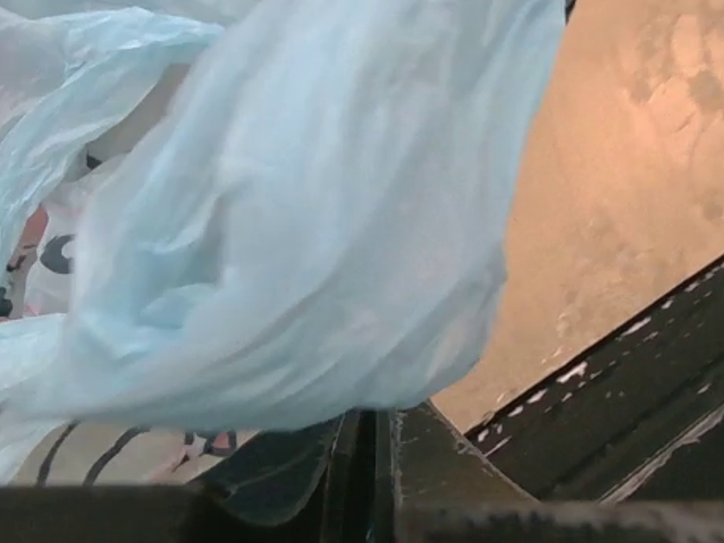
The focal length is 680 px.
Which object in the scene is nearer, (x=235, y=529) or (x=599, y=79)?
(x=235, y=529)

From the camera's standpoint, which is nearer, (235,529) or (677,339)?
(235,529)

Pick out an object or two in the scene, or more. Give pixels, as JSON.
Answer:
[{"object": "plastic bag", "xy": [304, 179]}]

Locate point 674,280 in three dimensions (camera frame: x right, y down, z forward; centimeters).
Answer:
(17.3, 0.5, 36.4)

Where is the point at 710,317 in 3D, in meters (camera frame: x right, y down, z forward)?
(0.191, 0.025, 0.359)

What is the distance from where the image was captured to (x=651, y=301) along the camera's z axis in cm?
36.0

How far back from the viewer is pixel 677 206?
0.373 metres

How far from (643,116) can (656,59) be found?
0.039 meters

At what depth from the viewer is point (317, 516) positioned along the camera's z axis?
6.9 cm

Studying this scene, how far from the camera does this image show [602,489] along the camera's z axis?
0.330 metres

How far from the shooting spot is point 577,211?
0.361 m

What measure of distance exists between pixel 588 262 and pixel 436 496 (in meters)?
0.307

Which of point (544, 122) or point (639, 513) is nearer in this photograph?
point (639, 513)

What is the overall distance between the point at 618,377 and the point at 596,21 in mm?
206

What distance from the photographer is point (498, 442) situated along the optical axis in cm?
32.8

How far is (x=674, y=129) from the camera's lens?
15.01 inches

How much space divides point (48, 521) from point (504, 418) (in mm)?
315

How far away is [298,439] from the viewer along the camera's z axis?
0.092 meters
